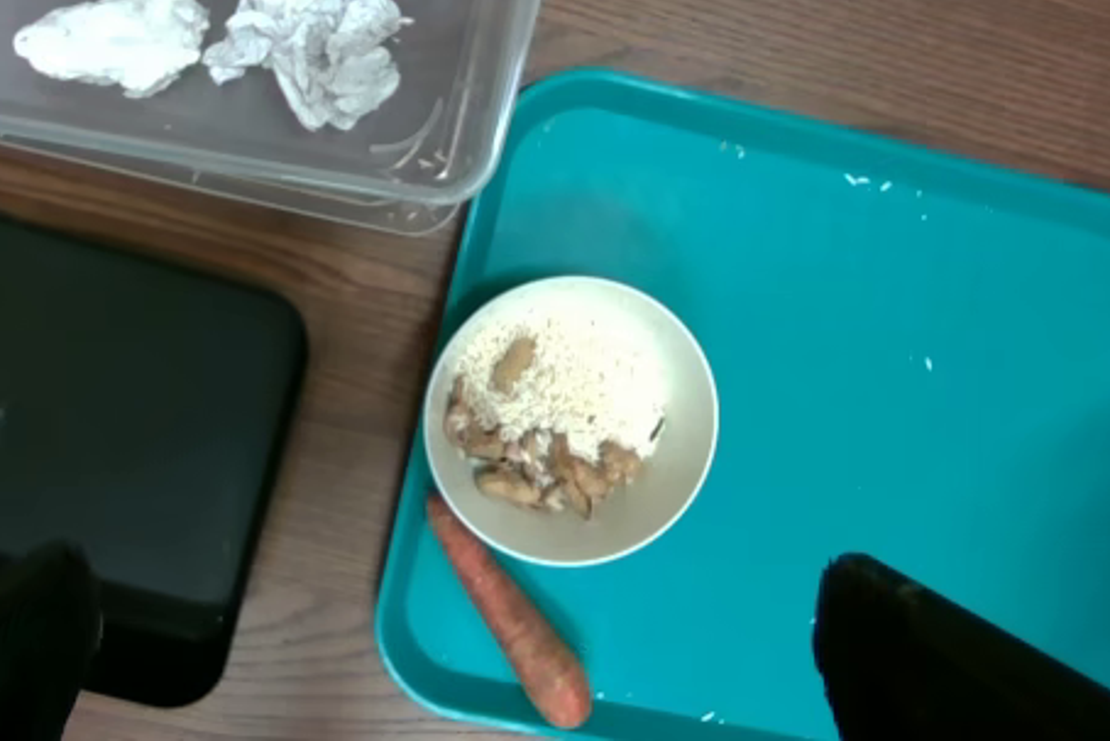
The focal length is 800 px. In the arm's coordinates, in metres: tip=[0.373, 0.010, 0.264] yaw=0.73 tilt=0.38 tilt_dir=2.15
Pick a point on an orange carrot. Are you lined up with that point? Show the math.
Orange carrot: pixel (551, 676)
Spot straight below the gripper: (419, 330)
Error right in the picture ~ 0.059 m
Error up in the picture ~ -0.151 m
Picture right, in the arm's axes = (cos(yaw), sin(yaw)) = (cos(0.73), sin(0.73)) = (0.745, 0.667)
Picture up, in the arm's axes = (-sin(yaw), cos(yaw)) = (-0.667, 0.745)
Move = error right * picture right + error up * picture up = 0.059 * (0.745, 0.667) + (-0.151) * (-0.667, 0.745) = (0.145, -0.073) m
Goal = tip + move = (0.373, 0.010) + (0.145, -0.073) = (0.518, -0.063) m
Length of the move = sqrt(0.145**2 + (-0.073)**2) = 0.162 m
Lined up (within 0.02 m)? 0.162 >= 0.02, so no
